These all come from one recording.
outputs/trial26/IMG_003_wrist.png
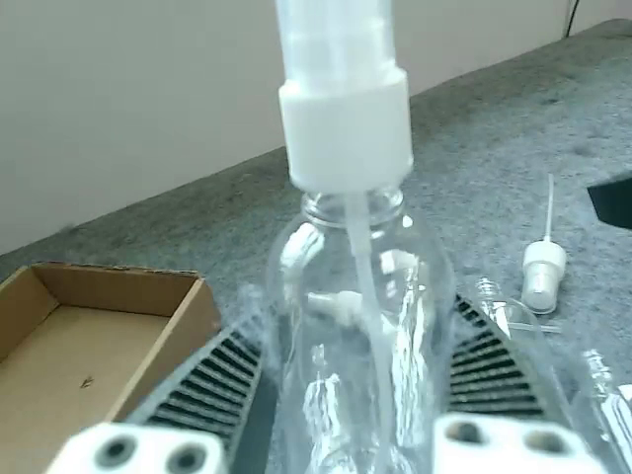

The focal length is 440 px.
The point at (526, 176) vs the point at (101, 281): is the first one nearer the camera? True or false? false
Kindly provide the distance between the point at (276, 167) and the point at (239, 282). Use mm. 179
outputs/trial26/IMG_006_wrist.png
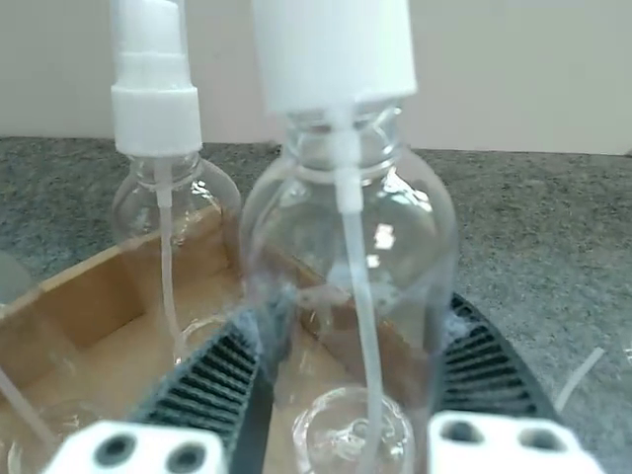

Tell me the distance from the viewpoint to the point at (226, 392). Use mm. 95
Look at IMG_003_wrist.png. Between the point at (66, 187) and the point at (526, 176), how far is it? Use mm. 406
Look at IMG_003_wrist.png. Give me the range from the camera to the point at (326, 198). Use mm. 91
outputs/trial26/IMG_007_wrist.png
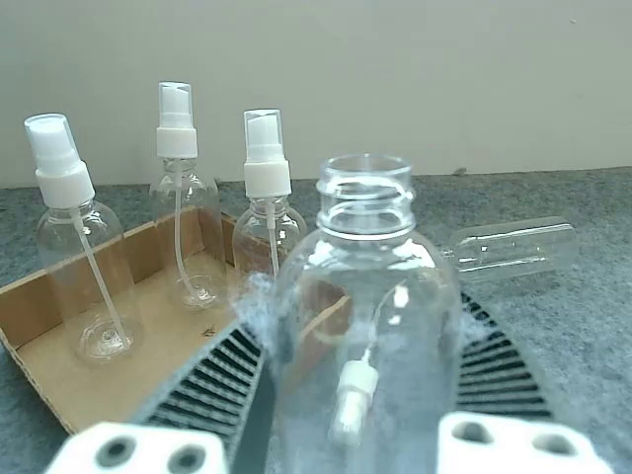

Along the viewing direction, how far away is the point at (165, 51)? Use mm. 391
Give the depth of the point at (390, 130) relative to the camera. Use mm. 455
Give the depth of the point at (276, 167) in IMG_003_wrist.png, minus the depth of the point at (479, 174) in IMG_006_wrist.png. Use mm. 146
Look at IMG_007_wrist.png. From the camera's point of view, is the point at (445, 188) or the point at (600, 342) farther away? point at (445, 188)
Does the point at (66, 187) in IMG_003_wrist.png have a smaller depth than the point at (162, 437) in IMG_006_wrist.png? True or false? false
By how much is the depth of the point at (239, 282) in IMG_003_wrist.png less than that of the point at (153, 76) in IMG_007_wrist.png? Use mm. 74
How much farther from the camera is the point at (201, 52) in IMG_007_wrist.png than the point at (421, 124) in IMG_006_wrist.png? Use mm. 79
